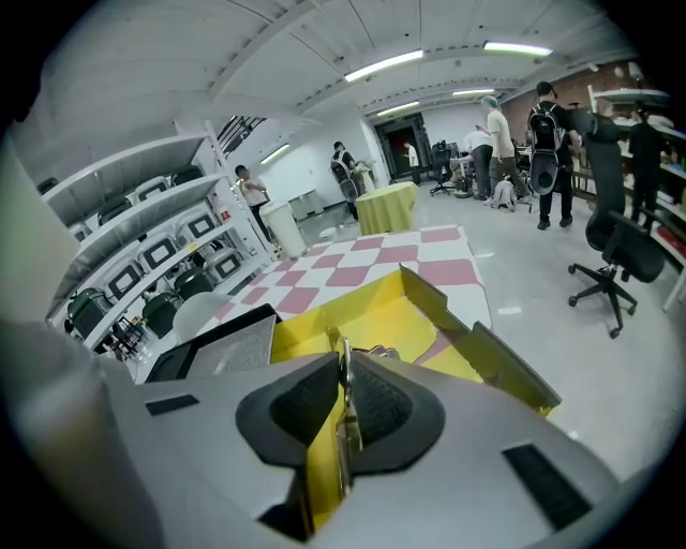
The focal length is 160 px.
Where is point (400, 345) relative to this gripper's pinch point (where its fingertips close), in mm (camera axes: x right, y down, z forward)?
(70, 30, 62)

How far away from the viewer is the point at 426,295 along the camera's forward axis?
16.4 cm

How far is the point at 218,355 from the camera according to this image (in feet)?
0.484

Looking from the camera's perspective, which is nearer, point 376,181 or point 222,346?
point 222,346

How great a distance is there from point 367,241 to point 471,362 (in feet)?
1.191

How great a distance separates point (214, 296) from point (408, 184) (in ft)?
5.606

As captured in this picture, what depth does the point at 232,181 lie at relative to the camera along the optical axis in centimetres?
115.1

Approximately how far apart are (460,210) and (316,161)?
13.313 feet

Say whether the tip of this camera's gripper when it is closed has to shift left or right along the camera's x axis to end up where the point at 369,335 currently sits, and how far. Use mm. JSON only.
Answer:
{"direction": "right", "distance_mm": 37}

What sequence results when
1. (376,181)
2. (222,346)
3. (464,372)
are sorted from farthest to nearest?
(376,181)
(222,346)
(464,372)

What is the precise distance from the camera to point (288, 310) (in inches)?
11.84

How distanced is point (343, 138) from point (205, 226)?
440.0 cm

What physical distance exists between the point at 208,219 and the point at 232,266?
1.615ft

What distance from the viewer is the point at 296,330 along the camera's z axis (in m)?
0.203

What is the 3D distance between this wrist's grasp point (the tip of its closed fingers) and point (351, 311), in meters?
0.105

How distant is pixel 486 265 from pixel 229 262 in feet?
7.845

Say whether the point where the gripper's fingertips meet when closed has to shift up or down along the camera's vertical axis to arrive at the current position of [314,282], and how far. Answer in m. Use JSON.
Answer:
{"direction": "up", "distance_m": 0.031}

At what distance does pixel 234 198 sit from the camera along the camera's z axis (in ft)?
5.162

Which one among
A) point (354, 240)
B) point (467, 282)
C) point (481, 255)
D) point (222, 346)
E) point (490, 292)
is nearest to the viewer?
point (222, 346)

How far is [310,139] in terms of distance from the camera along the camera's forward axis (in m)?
3.850

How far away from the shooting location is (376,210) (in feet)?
4.595

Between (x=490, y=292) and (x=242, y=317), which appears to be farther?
(x=490, y=292)

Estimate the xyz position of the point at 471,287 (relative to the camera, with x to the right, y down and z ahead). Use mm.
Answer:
(175, 21, 190)

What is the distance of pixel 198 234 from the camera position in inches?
41.93

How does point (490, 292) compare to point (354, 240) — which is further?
point (490, 292)

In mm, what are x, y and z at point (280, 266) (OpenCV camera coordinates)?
(-221, -21, 529)

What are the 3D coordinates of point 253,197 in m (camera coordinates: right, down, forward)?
(-1.506, -1.234, 2.317)
